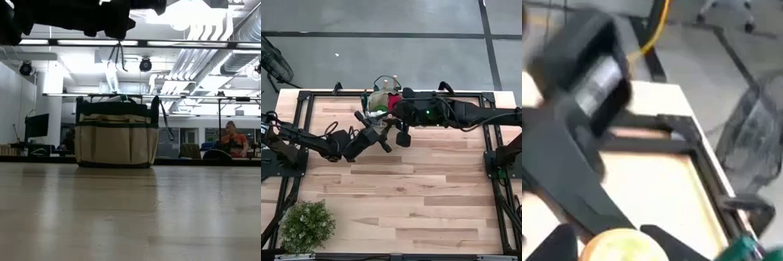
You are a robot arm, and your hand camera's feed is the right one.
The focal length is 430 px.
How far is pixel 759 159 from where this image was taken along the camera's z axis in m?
1.803

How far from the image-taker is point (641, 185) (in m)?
0.601

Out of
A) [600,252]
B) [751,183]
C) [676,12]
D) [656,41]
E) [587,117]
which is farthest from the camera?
[676,12]

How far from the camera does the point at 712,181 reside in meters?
0.635

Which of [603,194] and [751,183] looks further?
[751,183]

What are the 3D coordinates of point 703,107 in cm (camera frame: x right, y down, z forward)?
(25.7, -11.8, 244.3)

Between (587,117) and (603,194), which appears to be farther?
(587,117)

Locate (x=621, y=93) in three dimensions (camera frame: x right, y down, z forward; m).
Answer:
(-0.014, -0.015, 0.184)

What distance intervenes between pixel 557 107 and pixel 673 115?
563mm

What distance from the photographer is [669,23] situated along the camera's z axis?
10.410 ft

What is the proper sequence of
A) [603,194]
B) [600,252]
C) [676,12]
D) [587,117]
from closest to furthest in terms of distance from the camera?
[600,252] → [603,194] → [587,117] → [676,12]

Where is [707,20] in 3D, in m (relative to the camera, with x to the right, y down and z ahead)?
(0.374, -0.803, 3.365)

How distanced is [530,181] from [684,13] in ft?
11.023

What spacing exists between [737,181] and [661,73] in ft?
3.283

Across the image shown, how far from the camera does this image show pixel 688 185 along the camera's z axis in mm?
630

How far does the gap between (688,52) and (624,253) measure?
287.2 centimetres

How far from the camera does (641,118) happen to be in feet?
2.258

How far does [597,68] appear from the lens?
0.167 meters

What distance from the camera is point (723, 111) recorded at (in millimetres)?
2472

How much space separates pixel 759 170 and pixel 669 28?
1560mm

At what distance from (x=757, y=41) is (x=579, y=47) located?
3.363m

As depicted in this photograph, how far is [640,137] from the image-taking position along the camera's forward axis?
663 millimetres
